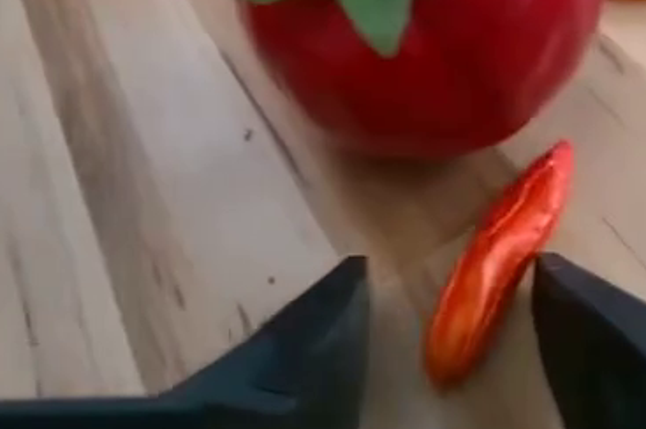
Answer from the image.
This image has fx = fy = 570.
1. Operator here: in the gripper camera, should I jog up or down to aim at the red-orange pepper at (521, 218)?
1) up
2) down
1)
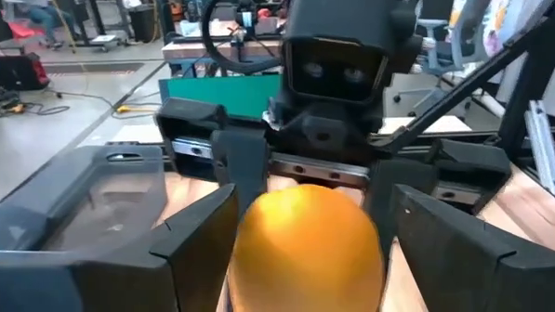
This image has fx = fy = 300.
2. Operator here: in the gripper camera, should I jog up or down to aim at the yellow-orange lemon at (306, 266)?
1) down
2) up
1)
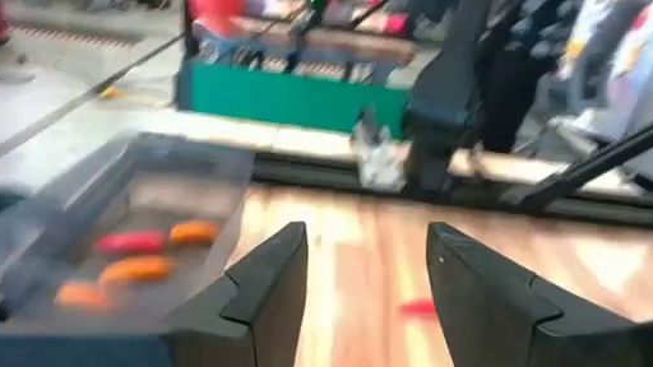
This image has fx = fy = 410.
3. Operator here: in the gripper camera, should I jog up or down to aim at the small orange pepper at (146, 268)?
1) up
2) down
2)
